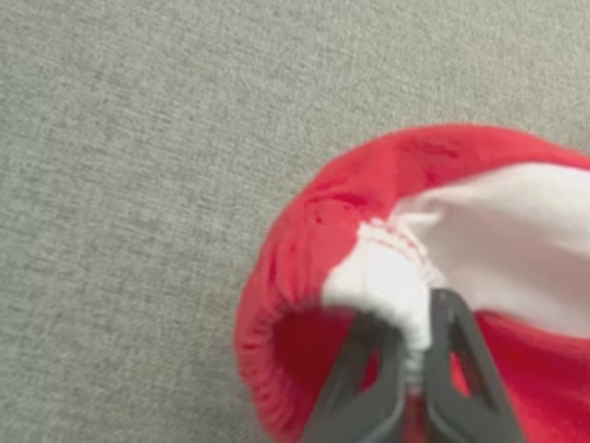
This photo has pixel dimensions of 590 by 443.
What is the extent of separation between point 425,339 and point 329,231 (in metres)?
0.02

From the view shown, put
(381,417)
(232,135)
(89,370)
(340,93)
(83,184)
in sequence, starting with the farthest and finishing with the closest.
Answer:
(340,93)
(232,135)
(83,184)
(89,370)
(381,417)

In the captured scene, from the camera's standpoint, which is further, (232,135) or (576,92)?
(576,92)

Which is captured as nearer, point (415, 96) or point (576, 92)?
point (415, 96)

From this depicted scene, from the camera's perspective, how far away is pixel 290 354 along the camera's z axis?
10.3 centimetres

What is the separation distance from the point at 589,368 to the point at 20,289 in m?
0.10

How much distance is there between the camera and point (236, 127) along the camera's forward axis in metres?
0.17

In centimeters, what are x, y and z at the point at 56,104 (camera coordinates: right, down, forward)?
(-5.1, -2.5, 15.8)

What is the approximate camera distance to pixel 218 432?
0.13 metres

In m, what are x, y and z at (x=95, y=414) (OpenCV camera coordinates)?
(-0.035, 0.034, 0.124)

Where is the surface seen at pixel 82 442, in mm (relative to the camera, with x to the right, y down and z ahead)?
(-36, 38, 121)

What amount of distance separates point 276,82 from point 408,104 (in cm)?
4.0

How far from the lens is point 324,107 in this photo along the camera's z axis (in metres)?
0.18

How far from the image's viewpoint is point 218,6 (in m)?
0.20

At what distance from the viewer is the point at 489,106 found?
21.1 cm

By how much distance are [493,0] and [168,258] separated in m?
0.17

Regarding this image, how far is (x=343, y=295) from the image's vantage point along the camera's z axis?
0.09 metres

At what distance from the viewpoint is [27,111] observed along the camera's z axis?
0.15 meters

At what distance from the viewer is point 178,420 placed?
12.7cm

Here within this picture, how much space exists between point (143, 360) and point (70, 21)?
3.49 inches

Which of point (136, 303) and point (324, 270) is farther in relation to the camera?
point (136, 303)

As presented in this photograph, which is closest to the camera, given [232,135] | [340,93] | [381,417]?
[381,417]

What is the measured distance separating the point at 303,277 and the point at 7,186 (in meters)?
0.08
